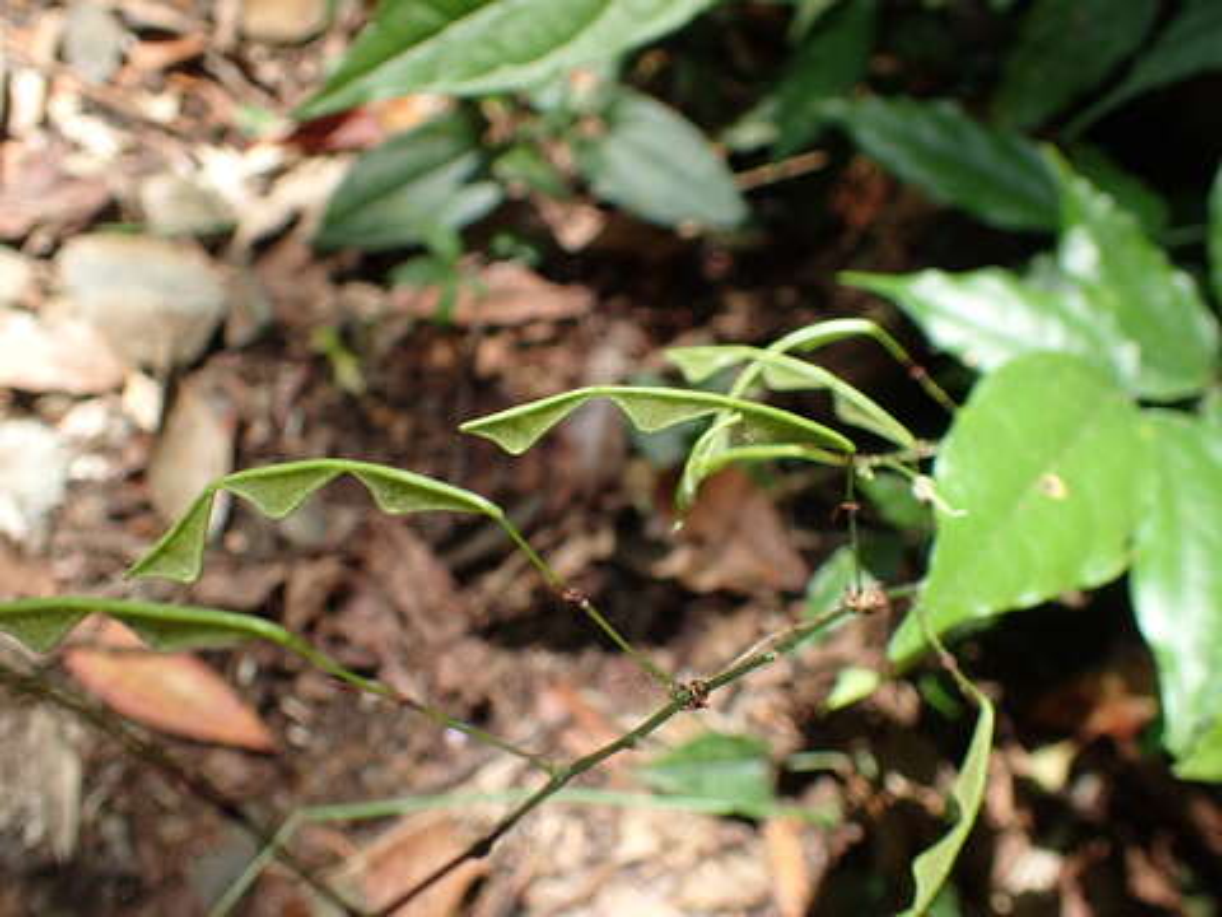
Depth estimate for pixel (1139, 444), please.
(A) 20.8 centimeters
(B) 14.2 centimeters
(C) 9.7 centimeters

(A) 20.8 centimeters

Depth estimate for the green foliage at (655, 416), please.
(A) 15.6 centimeters
(B) 8.5 centimeters
(C) 52.5 centimeters
(D) 28.6 centimeters

(A) 15.6 centimeters

Depth estimate for the curled dry leaf at (164, 689), please.
(A) 24.6 centimeters
(B) 35.1 centimeters

(A) 24.6 centimeters

Depth estimate for the small twig at (780, 169), please.
(A) 15.1 centimeters
(B) 30.4 centimeters

(B) 30.4 centimeters

Depth estimate for the plant stem at (589, 610), please.
(A) 12.1 centimeters
(B) 17.2 centimeters
(C) 8.5 centimeters

(B) 17.2 centimeters

Depth estimate for pixel (90, 205), please.
(A) 27.9 centimeters
(B) 58.7 centimeters

(A) 27.9 centimeters

distance from the plant stem at (589, 610) to the curled dry leaf at (164, 689)?
(A) 21.8 centimeters
(B) 10.2 centimeters

(B) 10.2 centimeters

